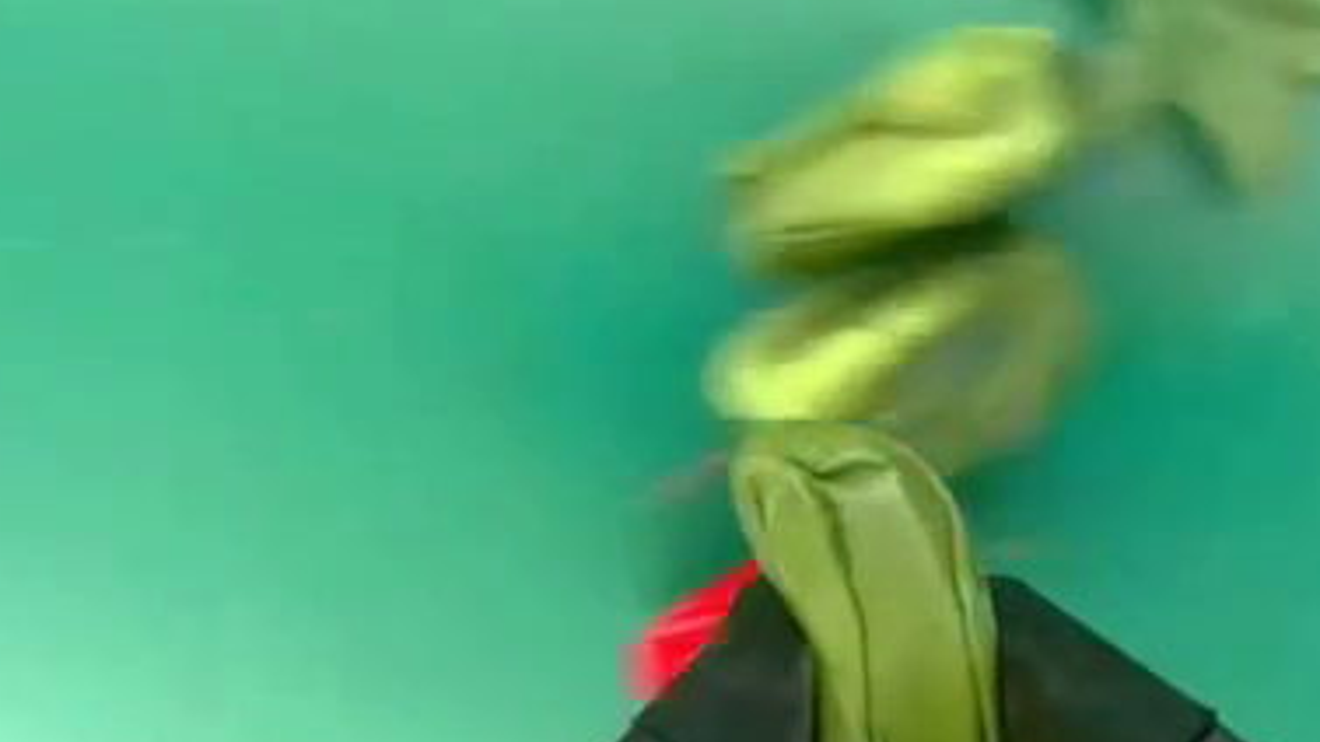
(1) I'd like to know the width of the small green toy vegetable at (943,138).
Options: 13.8 cm | 1.8 cm | 6.9 cm | 3.5 cm
Solution: 1.8 cm
(2) Checking: how far is the small green toy vegetable at (943,138) from my camera right now?
Options: 6.3 cm | 11.8 cm
Solution: 11.8 cm
